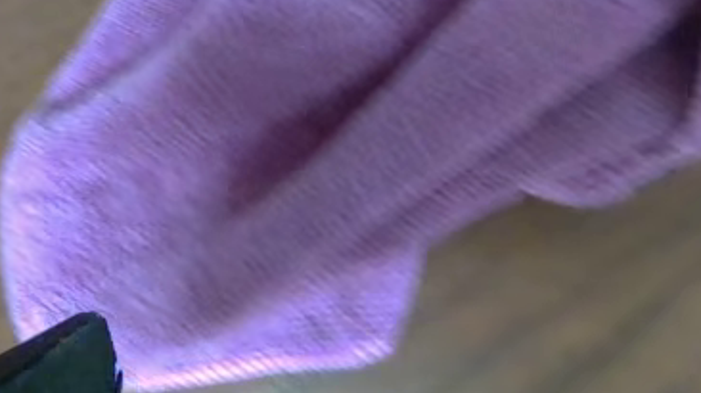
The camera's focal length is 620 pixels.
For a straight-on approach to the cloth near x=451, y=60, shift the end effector 1 cm right and 4 cm up.
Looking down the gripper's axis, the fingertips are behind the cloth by 4 cm.
